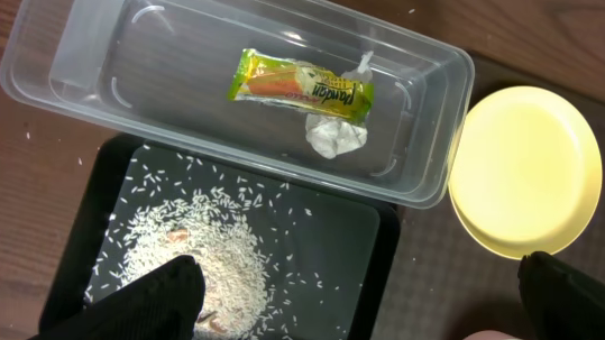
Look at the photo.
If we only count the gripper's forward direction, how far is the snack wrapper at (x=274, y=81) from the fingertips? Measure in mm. That'd be 260 millimetres.
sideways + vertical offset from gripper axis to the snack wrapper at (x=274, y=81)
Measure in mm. Shift 78 millimetres to the left and 25 millimetres down.
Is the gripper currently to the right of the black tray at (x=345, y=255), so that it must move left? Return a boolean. true
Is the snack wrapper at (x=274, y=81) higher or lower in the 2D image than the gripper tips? In the 2D image, the snack wrapper at (x=274, y=81) appears higher than the gripper tips.
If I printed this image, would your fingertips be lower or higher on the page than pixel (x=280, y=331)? In the image, the fingertips appear higher than pixel (x=280, y=331).
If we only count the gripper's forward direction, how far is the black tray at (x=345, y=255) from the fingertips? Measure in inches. 8.5 inches more.
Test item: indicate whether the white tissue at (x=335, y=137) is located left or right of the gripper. The white tissue at (x=335, y=137)? left.
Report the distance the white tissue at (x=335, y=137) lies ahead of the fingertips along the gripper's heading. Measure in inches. Roughly 9.4 inches ahead of the tips.
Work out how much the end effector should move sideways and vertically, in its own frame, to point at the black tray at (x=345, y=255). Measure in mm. In the gripper's own frame, pointing the fingers straight at the black tray at (x=345, y=255) calls for a shift of 13 millimetres to the left and 195 millimetres down.
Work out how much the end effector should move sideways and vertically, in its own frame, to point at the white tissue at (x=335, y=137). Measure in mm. The alignment correction needed for the white tissue at (x=335, y=137) in the end effector's frame is 22 millimetres to the left and 73 millimetres down.
